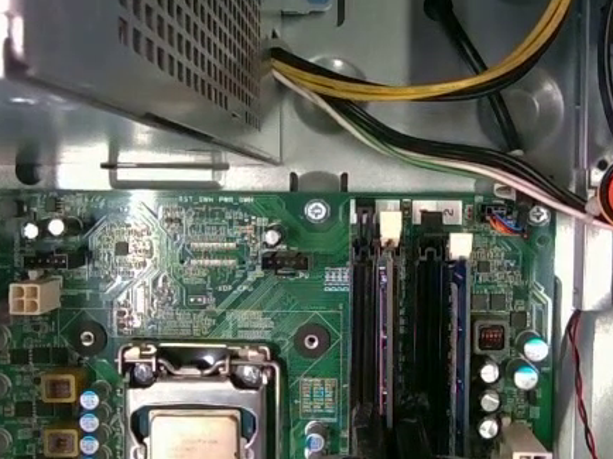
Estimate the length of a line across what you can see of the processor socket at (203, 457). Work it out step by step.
True span ≈ 3.0 cm
Edges: (149, 457), (240, 457)
Apparent span = 240 - 149 = 91 px
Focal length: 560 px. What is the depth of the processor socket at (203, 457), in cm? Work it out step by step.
Distance = focal length · true span / apparent span = 560 · 3.0 / 91 = 18.5 cm
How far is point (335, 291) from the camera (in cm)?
18.5
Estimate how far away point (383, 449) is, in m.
0.112
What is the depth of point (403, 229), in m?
0.175
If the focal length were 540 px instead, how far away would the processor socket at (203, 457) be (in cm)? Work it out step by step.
Distance = focal length · true span / apparent span = 540 · 3.0 / 91 = 17.8 cm
